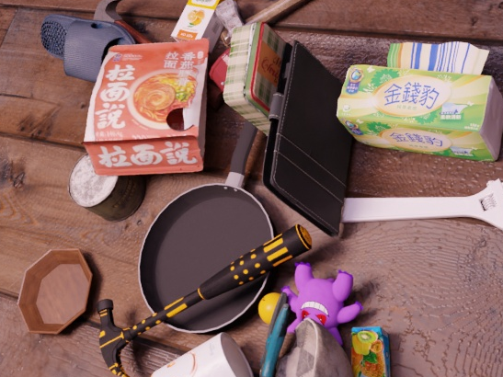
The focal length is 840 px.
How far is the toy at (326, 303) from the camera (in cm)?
103.9
